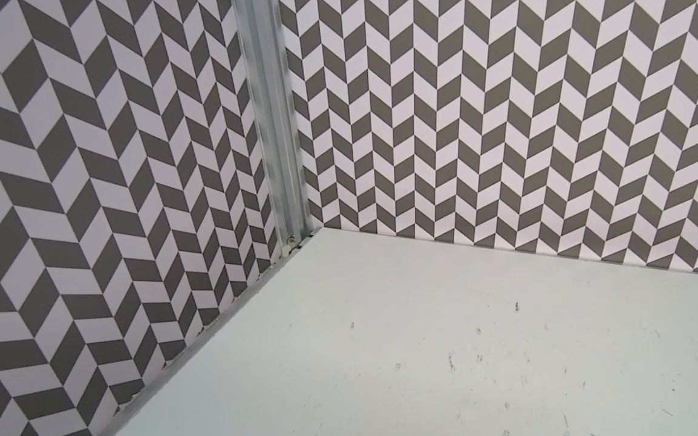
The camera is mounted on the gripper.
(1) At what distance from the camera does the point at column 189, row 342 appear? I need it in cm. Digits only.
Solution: 42.1
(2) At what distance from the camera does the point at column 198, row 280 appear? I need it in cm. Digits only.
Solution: 42.7
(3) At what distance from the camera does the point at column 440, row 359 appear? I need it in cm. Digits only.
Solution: 30.2
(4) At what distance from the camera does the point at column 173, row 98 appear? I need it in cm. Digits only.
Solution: 39.4
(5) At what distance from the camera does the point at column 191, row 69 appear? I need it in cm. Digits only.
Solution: 41.0
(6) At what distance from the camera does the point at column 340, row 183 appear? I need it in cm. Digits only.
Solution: 53.1
